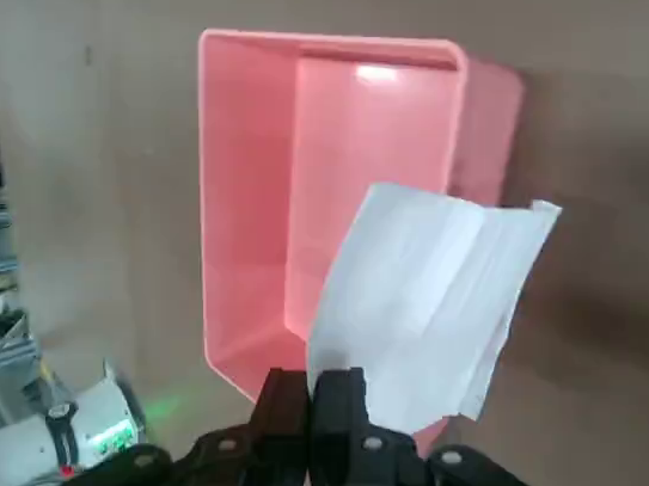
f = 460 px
[request] Figure out the depth difference between point column 109, row 365 and the closer point column 634, row 454
Measure in cm.
[reply] 73.1 cm
[request] How far does point column 84, row 103 lie from the point of view of this shot (cm)?
[reply] 81.8 cm
[request] Measure how far point column 634, row 454 and point column 500, row 434 are from each other. Measure in cm.
[reply] 9.8 cm
[request] What is the depth value of point column 510, row 16 (cm)?
[reply] 30.1 cm
[request] Point column 604, row 319 further away than point column 500, row 434? (Y/N)
[reply] N
[request] Tell me if point column 478, row 436 is beyond 20 cm from the camera. (Y/N)
[reply] Y
[request] Say how far point column 478, row 436 is from point column 109, row 365. Measure in cm.
[reply] 89.1 cm
[request] How much distance lies between point column 604, row 319 and point column 510, row 16, point to point (cm)?
[reply] 21.2 cm
